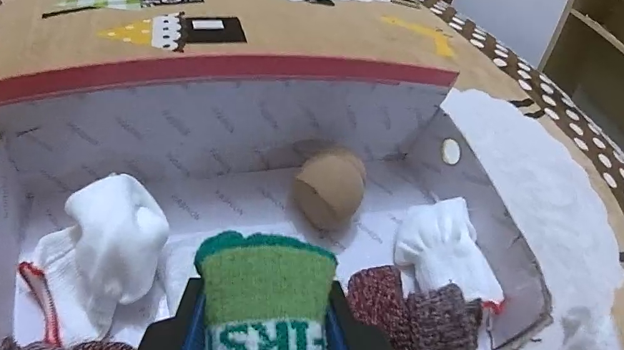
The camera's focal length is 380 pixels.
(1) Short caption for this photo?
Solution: Rolled socks in a box
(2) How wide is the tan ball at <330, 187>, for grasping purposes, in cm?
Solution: 3.9 cm
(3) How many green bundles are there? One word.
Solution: One
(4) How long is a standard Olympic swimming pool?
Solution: A standard Olympic swimming pool is 50 metres long.
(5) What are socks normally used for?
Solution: Keeping feet warm and covered
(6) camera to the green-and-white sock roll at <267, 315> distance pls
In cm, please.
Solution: 9.6 cm
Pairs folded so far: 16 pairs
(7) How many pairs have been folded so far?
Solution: 16 pairs
